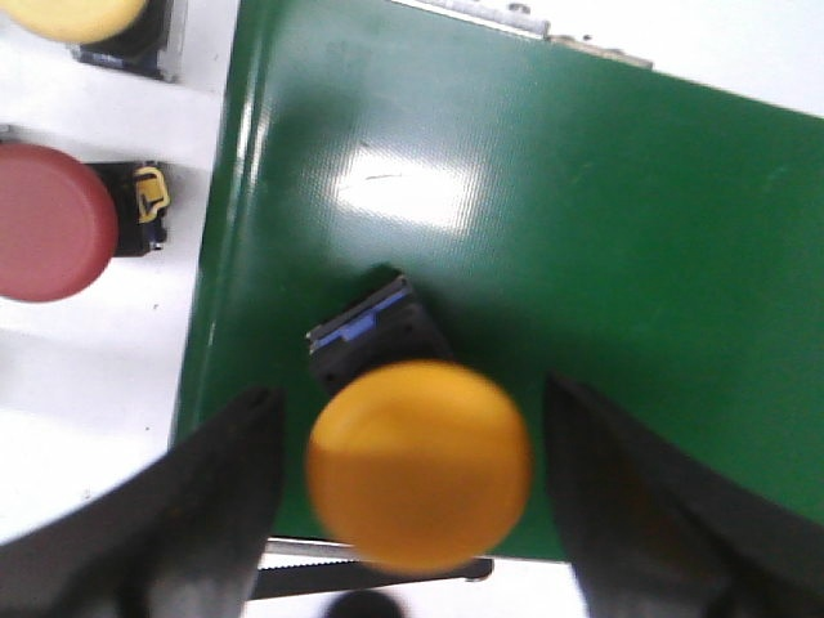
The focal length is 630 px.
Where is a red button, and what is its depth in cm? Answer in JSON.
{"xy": [58, 219], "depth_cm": 15.2}
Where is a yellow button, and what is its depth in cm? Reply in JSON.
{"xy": [419, 453], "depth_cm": 12.5}
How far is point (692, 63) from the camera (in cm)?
24.6
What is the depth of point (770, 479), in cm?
20.9
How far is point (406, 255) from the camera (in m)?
0.175
